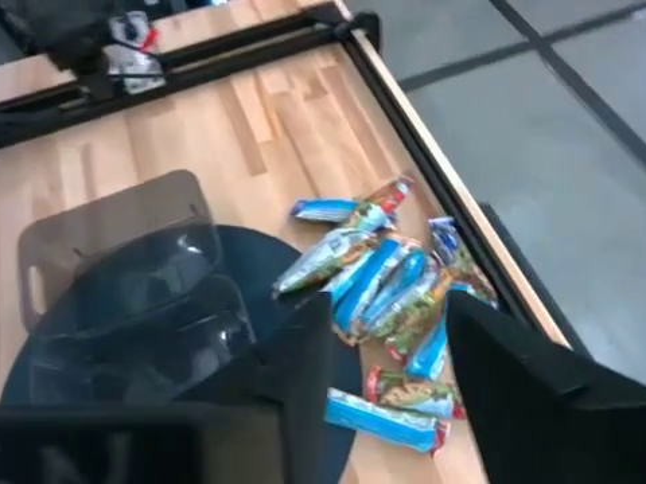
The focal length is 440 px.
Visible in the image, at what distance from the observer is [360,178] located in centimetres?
57.4

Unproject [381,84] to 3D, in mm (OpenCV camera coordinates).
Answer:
(87, -232, 637)

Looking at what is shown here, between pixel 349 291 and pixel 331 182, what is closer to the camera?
pixel 349 291

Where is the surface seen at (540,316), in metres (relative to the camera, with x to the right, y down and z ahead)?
(0.230, 0.079, 0.448)

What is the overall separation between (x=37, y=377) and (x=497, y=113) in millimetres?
1685

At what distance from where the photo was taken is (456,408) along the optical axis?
41.7 centimetres

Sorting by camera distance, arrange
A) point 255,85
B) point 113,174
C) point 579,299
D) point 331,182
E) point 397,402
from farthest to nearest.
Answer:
point 579,299, point 255,85, point 113,174, point 331,182, point 397,402

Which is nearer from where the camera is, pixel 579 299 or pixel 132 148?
pixel 132 148

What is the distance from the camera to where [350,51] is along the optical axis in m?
0.686

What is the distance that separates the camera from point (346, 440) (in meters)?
0.427

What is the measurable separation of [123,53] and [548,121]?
1.523 m

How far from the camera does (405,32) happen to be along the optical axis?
1940mm

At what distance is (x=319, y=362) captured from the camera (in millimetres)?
85

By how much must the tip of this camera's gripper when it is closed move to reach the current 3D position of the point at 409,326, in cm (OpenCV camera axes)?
(6.9, 6.7, 33.1)

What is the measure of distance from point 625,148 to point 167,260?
1683mm

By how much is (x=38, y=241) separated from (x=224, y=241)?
0.634ft

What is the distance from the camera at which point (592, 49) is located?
179.2 centimetres

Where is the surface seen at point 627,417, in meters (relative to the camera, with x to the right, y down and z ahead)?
(0.035, 0.020, 0.047)

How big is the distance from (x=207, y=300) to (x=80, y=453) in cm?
44.5

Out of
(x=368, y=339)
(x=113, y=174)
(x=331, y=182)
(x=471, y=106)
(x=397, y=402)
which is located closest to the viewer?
(x=397, y=402)

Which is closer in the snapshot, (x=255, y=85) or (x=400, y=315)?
(x=400, y=315)

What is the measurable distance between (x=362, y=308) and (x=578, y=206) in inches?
51.23

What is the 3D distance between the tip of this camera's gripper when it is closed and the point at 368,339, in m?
0.361

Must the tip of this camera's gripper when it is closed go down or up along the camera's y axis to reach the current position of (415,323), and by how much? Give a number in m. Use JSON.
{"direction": "down", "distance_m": 0.065}

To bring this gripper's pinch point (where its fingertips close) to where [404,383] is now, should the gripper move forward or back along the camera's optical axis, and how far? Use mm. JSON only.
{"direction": "forward", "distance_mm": 320}

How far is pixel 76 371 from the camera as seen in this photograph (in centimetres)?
45.6

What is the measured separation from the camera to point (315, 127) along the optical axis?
24.50 inches
